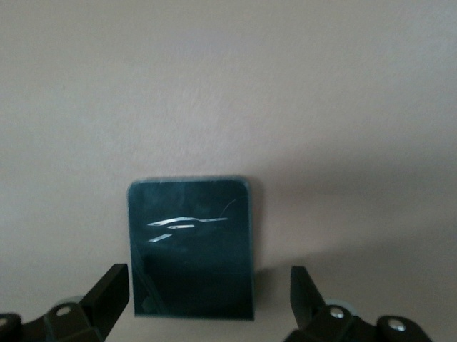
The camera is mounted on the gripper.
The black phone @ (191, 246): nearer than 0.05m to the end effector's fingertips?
Yes.
